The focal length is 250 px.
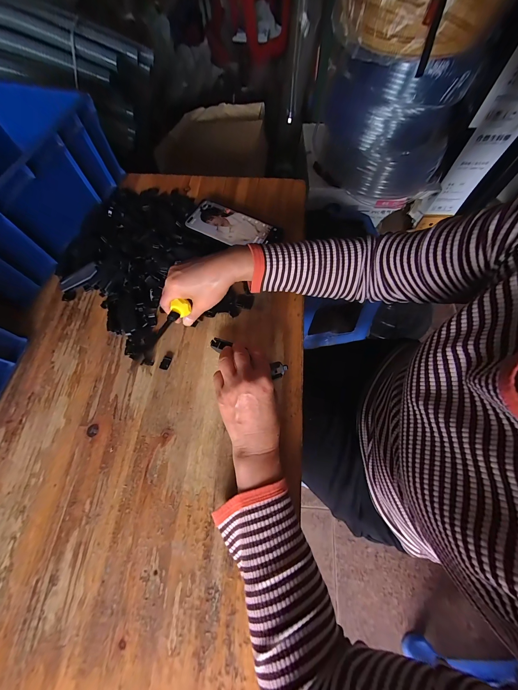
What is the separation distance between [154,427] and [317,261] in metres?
0.302

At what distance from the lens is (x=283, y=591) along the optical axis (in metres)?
0.216

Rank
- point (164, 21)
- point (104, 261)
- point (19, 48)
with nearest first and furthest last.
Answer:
point (104, 261) → point (19, 48) → point (164, 21)

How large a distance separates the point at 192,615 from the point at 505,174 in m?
0.998

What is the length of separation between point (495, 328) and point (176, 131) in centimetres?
110.7

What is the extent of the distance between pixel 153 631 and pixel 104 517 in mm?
121

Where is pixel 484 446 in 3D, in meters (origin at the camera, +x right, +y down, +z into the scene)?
(0.156, 0.070, 0.174)

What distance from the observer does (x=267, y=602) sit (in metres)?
0.214

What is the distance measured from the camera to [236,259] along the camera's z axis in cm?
29.9

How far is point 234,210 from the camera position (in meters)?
0.451

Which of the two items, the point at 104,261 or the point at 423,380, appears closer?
the point at 423,380

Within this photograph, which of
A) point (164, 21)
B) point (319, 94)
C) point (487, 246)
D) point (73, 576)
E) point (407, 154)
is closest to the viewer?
point (487, 246)

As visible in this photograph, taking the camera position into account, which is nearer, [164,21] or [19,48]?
[19,48]

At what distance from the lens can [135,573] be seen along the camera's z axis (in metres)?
0.270

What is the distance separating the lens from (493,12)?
1.671 feet

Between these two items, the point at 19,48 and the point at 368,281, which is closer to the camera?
the point at 368,281

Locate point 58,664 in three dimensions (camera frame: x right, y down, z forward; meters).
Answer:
(-0.196, 0.313, 0.246)

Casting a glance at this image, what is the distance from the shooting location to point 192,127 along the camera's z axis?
2.812ft

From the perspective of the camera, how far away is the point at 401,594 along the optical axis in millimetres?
825

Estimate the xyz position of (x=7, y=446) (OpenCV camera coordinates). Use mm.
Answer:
(-323, 131, 322)

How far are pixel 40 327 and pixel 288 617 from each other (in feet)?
1.555

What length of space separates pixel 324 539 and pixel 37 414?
0.976 m

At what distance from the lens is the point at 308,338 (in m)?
0.968
